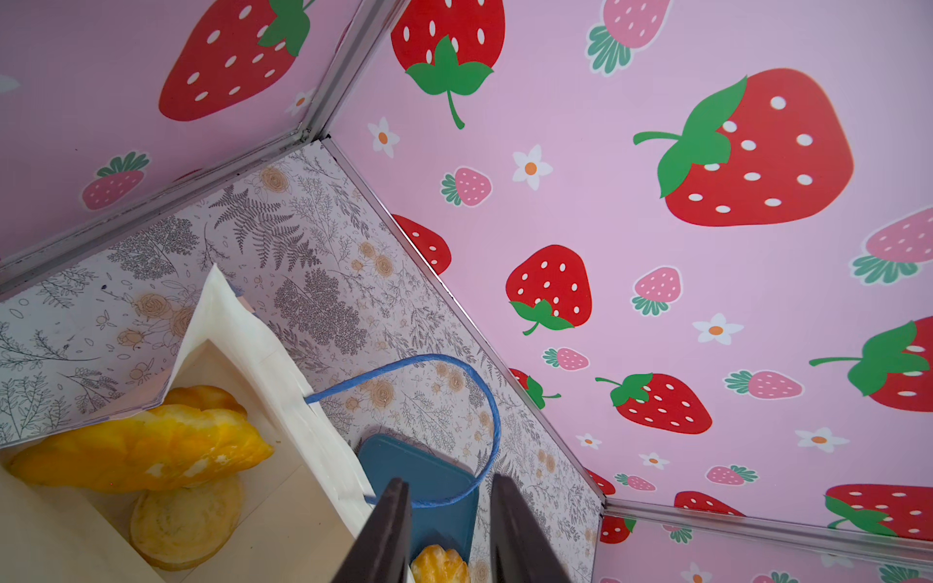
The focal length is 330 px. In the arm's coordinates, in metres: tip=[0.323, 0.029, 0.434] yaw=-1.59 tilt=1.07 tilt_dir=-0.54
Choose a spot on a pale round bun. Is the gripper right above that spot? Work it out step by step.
Pale round bun: at (187, 520)
Going straight down, the gripper lands at: (232, 462)
Error right in the image ≈ -0.021 m
Error up in the image ≈ -0.046 m
Image right, in the arm's axes = (cos(yaw), sin(yaw)) = (cos(-1.59), sin(-1.59)) = (-0.019, -1.000)
Image up, in the arm's axes = (-sin(yaw), cos(yaw)) = (1.000, -0.019)
Move = error right · image right + error up · image up = -0.021 · (-0.019, -1.000) + (-0.046) · (1.000, -0.019) = (-0.046, 0.022) m
New position = tip + move = (0.323, 0.029) + (-0.046, 0.022) = (0.277, 0.051) m
Distance to move = √((-0.046)² + 0.022²) = 0.051 m
Lined up (within 0.02 m)? 0.051 ≥ 0.02, so no
